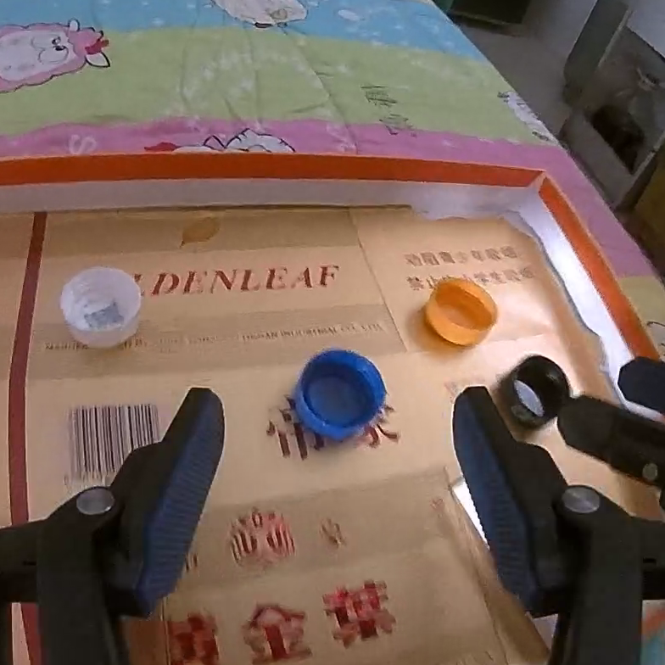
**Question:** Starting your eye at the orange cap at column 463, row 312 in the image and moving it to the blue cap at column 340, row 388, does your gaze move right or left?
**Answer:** Left.

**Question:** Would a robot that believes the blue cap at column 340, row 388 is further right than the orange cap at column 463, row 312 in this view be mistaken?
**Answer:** Yes.

